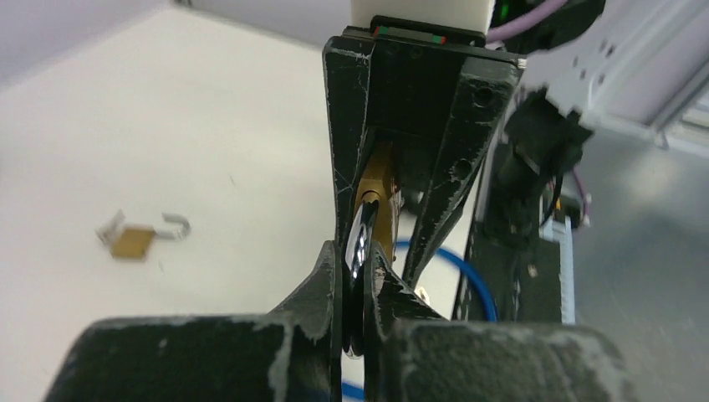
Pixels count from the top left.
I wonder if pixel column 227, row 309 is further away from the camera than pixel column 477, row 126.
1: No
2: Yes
2
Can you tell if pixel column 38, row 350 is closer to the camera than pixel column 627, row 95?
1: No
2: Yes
2
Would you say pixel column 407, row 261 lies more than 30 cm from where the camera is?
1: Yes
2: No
2
